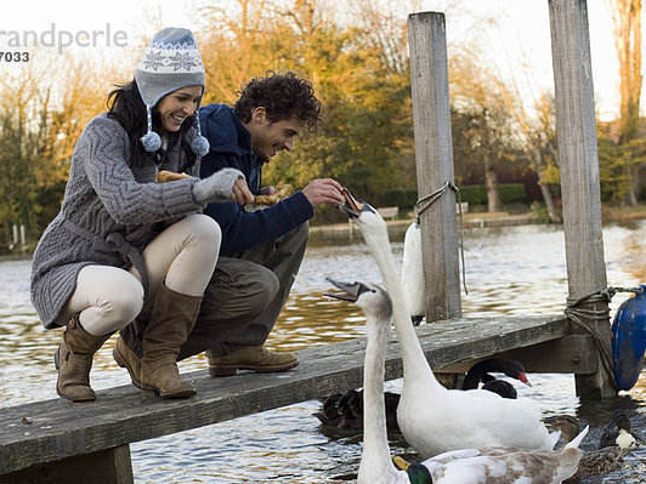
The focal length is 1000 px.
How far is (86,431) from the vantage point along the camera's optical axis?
11.1ft

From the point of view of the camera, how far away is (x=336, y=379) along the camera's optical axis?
453 cm

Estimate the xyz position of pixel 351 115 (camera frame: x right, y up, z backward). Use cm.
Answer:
(108, 479, -3807)

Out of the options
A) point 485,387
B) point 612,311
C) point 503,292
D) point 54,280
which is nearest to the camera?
point 54,280

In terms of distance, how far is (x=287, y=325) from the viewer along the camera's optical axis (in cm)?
1094

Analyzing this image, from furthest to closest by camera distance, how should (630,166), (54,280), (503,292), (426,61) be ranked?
1. (630,166)
2. (503,292)
3. (426,61)
4. (54,280)

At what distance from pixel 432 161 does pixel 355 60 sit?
32.1 m

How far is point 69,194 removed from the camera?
3811 mm

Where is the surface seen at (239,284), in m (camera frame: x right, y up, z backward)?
(-0.35, -0.18, -4.19)

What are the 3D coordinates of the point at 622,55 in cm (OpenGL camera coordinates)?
(1146, 716, -3852)

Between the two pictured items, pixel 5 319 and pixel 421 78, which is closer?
pixel 421 78

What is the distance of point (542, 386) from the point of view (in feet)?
23.4

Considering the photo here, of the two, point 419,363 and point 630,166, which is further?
point 630,166

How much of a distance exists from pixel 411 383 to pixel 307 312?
24.9ft

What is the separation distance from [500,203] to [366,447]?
4238cm

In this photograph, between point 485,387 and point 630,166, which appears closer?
point 485,387

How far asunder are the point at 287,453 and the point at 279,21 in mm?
33107

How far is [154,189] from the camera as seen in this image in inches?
141

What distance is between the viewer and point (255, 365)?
452 centimetres

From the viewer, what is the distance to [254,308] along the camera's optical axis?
4212 millimetres

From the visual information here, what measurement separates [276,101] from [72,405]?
1544 millimetres

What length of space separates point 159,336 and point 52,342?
24.3ft

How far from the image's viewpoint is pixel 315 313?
11945mm
